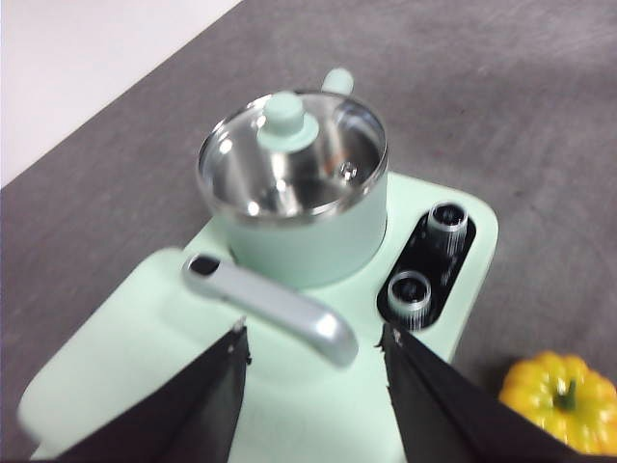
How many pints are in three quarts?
Six pints

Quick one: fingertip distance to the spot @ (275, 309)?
168 millimeters

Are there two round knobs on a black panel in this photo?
Yes, two round knobs sit on a black panel.

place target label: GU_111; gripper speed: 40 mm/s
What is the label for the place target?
GU_111

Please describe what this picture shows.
A gripper is held over a pale green toy stove with a pot on it, and a yellow toy vegetable lies nearby on a dark surface.

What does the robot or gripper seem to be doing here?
It seems to be reaching toward a toy kitchen set, perhaps to pick something up.

